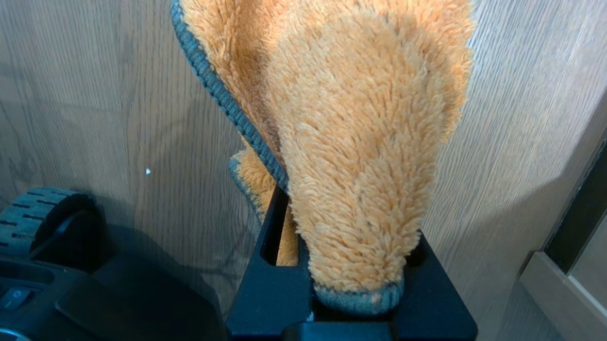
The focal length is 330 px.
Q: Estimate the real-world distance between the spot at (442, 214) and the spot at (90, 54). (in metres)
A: About 0.517 m
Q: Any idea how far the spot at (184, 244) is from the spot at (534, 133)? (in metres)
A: About 0.523 m
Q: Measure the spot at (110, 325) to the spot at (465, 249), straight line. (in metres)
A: About 0.474 m
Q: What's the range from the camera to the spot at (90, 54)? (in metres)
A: About 0.410 m
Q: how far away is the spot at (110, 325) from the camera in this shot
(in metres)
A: About 0.316 m
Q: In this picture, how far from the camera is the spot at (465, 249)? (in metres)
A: About 0.501 m
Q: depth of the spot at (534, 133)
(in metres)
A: About 0.427 m
